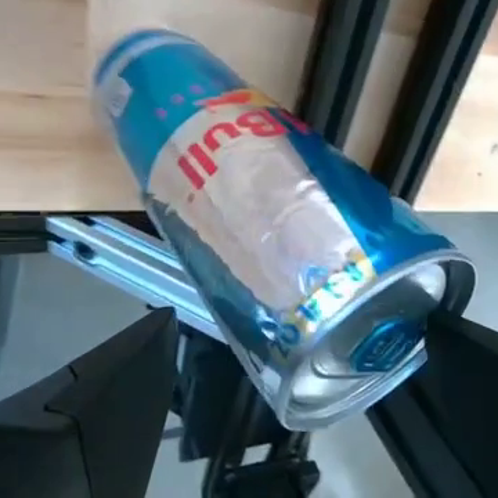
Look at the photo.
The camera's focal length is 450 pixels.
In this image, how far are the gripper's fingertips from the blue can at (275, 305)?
Measured from the fingertips, the blue can at (275, 305) is 2.7 centimeters away.
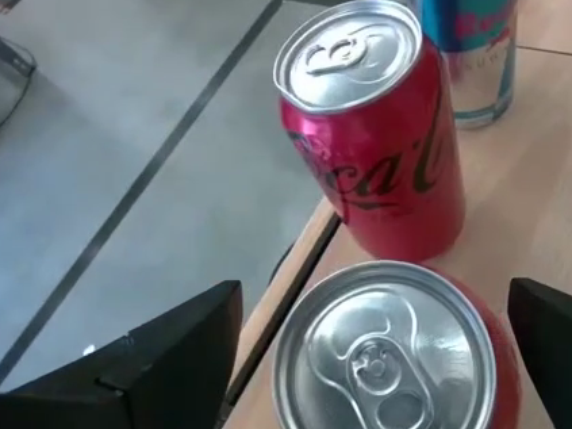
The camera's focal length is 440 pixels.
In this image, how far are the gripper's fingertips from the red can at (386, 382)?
Measured from the fingertips, the red can at (386, 382) is 3.0 centimeters away.
